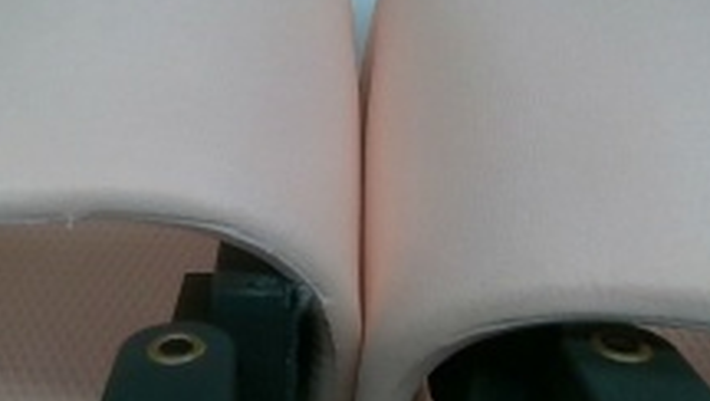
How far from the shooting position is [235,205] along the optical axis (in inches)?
3.19

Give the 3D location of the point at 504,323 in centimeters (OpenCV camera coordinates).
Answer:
(1.6, 1.3, 7.7)

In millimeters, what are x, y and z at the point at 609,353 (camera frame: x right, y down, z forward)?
(25, 15, 71)

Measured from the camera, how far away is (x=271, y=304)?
0.080 metres

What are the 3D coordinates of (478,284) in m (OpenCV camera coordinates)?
(0.013, 0.009, 0.079)

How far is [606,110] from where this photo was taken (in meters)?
0.087

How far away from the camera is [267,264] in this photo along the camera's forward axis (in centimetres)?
8.4

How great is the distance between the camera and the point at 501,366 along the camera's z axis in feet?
0.262

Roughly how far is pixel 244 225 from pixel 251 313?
0.010m

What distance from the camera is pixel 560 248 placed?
3.08 inches

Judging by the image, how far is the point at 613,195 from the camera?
8.1cm

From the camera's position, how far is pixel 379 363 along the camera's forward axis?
8.6cm

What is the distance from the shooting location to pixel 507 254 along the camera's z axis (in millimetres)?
80
